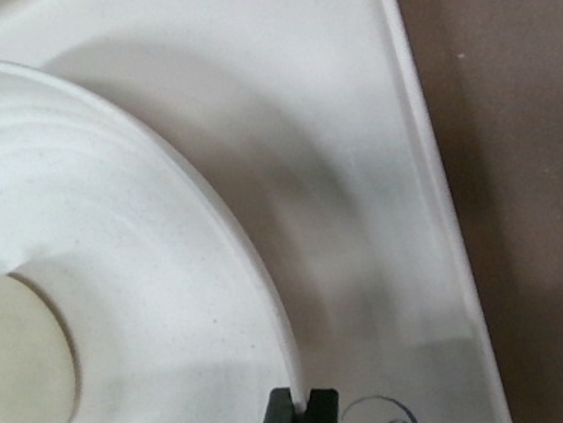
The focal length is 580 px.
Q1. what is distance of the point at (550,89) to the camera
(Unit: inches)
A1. Close to 5.3 inches.

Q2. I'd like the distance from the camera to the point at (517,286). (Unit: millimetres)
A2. 147 millimetres, roughly.

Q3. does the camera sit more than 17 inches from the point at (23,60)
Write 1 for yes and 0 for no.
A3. 0

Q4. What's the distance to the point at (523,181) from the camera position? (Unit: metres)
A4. Close to 0.142 metres.

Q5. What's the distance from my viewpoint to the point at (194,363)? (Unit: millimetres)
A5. Close to 181 millimetres.

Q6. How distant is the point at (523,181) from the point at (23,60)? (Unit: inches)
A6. Looks like 6.8 inches.

